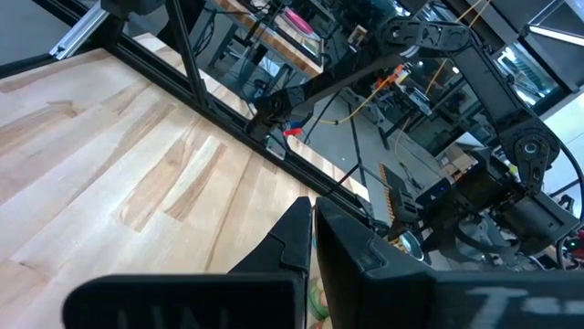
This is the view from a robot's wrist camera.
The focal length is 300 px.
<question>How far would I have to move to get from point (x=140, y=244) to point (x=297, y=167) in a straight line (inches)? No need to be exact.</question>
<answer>Around 17 in.</answer>
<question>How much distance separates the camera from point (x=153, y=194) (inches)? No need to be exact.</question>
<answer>Point (x=153, y=194) sits about 18 in away.</answer>
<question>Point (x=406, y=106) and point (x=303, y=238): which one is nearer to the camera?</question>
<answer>Point (x=303, y=238), I think.</answer>
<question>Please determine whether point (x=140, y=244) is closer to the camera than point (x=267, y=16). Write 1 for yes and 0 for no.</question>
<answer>1</answer>
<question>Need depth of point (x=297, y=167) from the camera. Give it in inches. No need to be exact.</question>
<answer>That's 29 in.</answer>
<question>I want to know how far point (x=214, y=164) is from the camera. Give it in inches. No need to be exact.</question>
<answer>Maybe 23 in.</answer>
